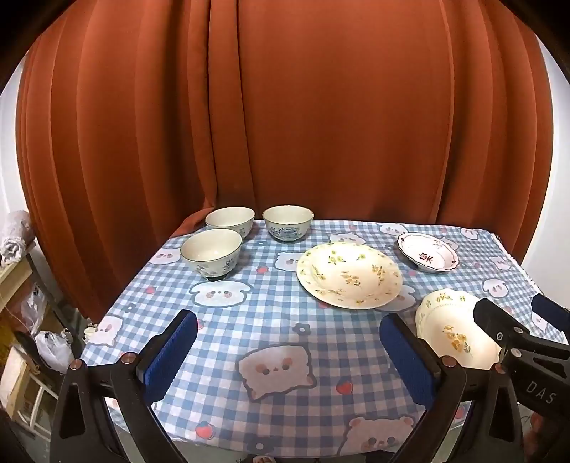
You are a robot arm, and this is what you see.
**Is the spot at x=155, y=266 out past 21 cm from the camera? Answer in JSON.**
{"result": true}

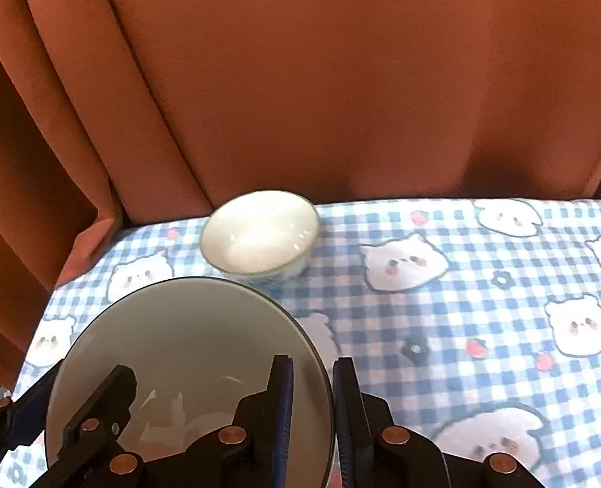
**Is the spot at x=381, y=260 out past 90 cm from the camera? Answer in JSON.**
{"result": false}

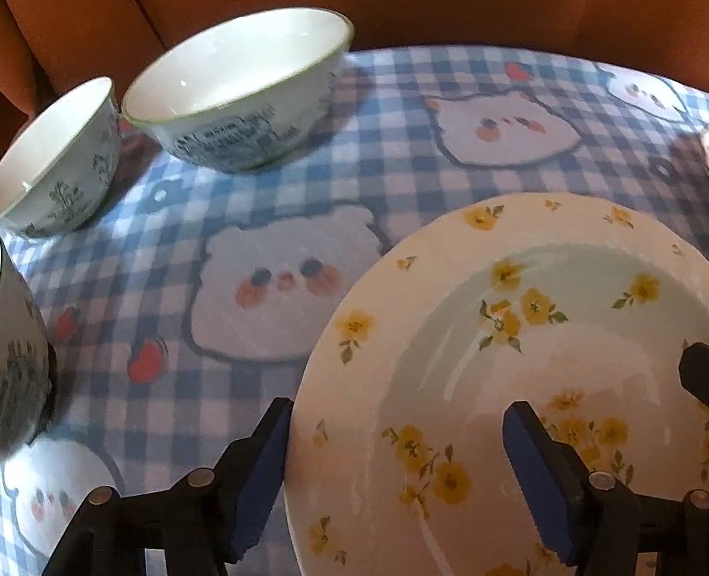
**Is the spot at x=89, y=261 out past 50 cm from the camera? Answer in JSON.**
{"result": false}

